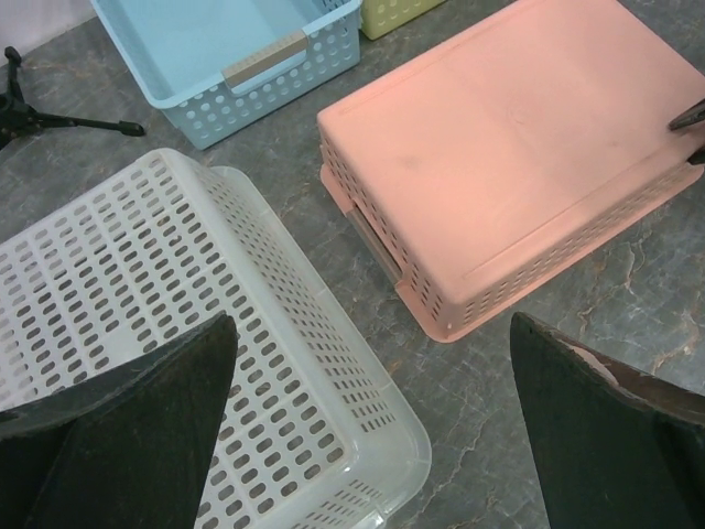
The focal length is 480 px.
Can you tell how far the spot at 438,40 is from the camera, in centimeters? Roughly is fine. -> 50
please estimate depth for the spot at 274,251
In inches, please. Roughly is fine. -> 16
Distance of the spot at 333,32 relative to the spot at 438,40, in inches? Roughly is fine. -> 5
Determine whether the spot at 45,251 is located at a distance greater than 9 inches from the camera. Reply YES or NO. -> YES
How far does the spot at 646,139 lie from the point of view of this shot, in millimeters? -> 335
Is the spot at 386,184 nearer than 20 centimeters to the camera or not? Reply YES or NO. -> NO
